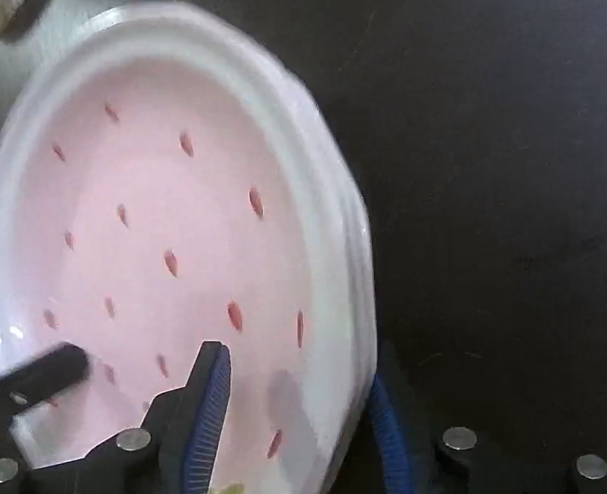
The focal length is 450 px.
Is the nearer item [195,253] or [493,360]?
[493,360]

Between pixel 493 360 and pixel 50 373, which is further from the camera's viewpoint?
pixel 50 373

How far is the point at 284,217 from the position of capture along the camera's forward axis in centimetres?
11.8

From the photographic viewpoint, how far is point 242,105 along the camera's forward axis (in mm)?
109

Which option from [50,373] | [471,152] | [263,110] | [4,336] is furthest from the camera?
[4,336]

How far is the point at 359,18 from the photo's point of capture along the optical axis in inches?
5.38

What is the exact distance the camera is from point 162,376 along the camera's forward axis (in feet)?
0.492

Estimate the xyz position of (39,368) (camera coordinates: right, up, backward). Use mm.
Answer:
(-103, -48, -151)

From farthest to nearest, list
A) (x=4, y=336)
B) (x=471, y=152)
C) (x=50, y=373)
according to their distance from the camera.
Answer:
(x=4, y=336), (x=50, y=373), (x=471, y=152)

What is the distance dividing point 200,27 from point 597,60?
113mm

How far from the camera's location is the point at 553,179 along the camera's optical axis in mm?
111

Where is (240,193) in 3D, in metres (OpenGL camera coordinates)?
(-0.018, 0.015, -0.128)

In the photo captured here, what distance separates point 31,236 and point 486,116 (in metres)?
0.186

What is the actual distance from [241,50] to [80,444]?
0.161 metres

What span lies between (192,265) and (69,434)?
3.91 inches

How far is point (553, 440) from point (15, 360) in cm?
21.9

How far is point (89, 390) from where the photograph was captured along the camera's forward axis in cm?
16.7

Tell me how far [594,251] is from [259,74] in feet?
0.328

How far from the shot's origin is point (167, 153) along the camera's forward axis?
14.2 centimetres

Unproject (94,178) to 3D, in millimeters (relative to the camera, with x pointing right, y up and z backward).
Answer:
(-82, 27, -162)

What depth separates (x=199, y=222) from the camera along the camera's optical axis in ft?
0.455

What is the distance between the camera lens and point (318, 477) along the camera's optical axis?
0.095 metres

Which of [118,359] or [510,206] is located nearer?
[510,206]
